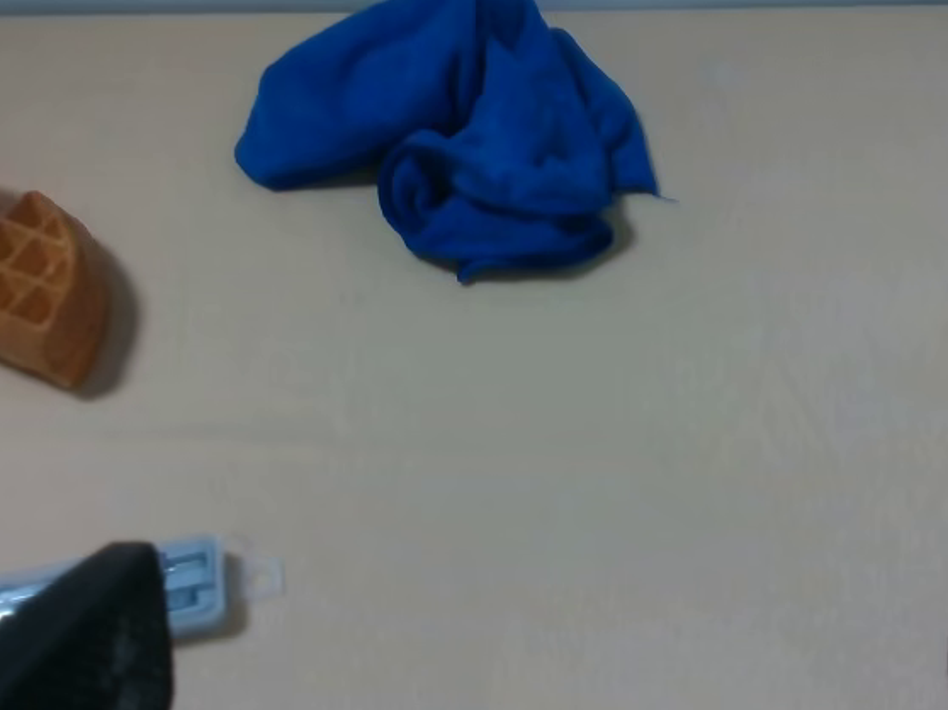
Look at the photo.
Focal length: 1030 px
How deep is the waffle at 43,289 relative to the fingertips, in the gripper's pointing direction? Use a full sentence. Measured along the approach axis, the fingertips are short of the waffle at 43,289 by 13 inches.
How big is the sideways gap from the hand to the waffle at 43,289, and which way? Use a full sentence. In the left-right direction, the waffle at 43,289 is displaced from the claw by 8 inches to the left.
